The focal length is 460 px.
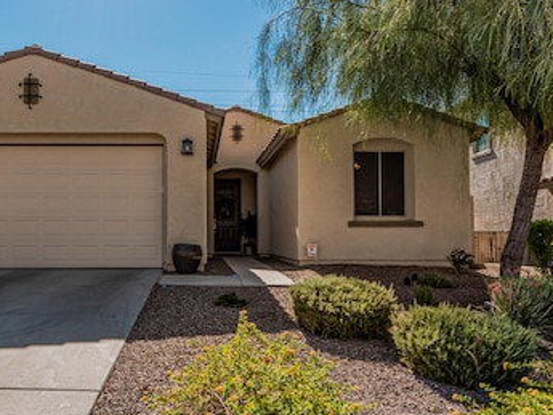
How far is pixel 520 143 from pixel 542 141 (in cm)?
121

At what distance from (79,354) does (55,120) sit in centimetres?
661

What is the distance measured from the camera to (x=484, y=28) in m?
5.82

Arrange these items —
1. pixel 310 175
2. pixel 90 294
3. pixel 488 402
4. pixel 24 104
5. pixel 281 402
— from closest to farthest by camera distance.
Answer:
1. pixel 281 402
2. pixel 488 402
3. pixel 90 294
4. pixel 24 104
5. pixel 310 175

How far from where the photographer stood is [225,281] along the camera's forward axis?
8.35 m

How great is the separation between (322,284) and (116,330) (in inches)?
94.2

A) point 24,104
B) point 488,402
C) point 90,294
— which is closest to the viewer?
point 488,402

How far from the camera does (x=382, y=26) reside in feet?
20.4

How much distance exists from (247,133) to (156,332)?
11.9 metres

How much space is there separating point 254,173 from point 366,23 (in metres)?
9.80

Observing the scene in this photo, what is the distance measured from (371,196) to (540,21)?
6.01 meters

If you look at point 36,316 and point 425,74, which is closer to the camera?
point 36,316

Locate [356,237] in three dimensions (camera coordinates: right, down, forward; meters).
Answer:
(1.76, 0.72, 10.97)

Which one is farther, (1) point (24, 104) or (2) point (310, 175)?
(2) point (310, 175)

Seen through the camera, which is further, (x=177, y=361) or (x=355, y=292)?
(x=355, y=292)

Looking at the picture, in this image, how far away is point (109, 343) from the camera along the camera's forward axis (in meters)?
4.41

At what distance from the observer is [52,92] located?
918 cm

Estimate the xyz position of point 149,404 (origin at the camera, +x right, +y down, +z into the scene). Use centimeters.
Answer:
(-87, 135, 302)

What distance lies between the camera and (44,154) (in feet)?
31.2

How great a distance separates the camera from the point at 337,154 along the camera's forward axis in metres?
10.9

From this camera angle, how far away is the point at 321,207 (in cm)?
1087

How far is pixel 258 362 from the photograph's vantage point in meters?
3.07

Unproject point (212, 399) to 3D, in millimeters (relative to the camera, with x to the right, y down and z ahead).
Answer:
(-411, 1205, 2810)
